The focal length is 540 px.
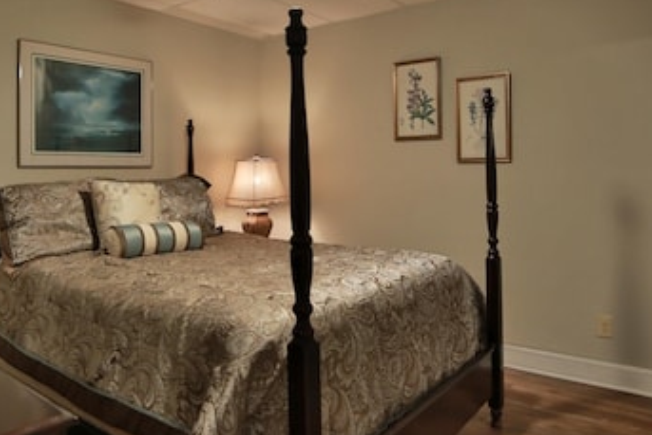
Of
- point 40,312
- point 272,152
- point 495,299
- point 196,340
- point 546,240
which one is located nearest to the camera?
point 196,340

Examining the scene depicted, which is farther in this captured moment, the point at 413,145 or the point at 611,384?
the point at 413,145

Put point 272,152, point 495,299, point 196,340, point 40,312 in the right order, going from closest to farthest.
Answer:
point 196,340 < point 40,312 < point 495,299 < point 272,152

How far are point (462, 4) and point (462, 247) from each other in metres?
1.64

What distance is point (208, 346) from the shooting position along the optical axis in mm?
1706

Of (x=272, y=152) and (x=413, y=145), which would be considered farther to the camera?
(x=272, y=152)

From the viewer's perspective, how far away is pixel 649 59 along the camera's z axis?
3095 mm

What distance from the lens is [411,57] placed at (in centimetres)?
387

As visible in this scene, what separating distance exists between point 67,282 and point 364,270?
4.22ft

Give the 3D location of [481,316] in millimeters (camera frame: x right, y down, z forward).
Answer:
(769, 487, 2834)

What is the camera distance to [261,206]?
438 centimetres

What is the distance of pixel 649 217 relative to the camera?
125 inches

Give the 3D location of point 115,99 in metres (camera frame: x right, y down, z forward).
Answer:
(-1.43, -0.80, 3.51)

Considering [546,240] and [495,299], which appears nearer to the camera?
[495,299]

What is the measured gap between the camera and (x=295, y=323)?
1.68 meters

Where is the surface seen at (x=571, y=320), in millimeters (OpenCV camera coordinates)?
(1461, 606, 3450)

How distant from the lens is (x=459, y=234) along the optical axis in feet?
12.4

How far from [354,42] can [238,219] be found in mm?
1701

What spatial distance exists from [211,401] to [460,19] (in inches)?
121

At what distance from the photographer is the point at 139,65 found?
3641 millimetres

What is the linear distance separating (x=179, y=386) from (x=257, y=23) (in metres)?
3.19

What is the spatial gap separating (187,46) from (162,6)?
15.7 inches

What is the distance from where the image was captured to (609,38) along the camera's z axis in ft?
10.5
